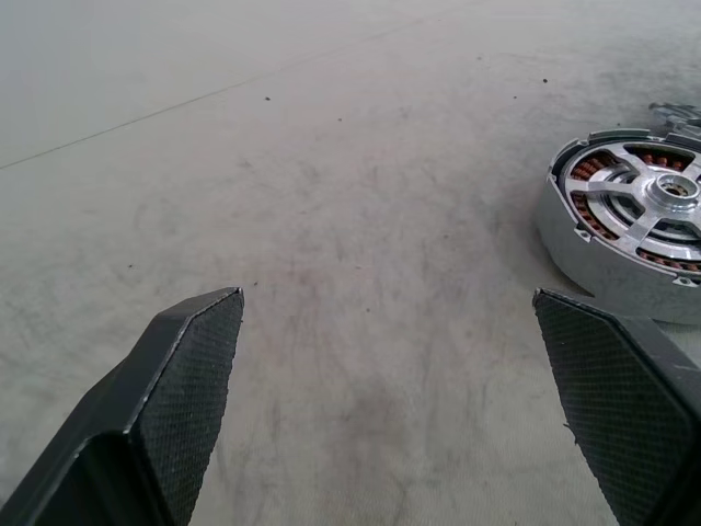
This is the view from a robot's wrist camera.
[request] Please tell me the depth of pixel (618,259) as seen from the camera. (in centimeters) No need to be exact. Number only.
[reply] 14
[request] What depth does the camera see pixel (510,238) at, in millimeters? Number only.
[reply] 184
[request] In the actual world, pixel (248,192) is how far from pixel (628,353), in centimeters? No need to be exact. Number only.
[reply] 18
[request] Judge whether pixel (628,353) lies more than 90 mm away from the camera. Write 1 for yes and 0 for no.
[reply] 0
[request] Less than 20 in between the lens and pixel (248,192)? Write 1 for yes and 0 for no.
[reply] 1
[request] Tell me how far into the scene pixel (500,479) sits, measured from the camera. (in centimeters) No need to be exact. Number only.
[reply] 12
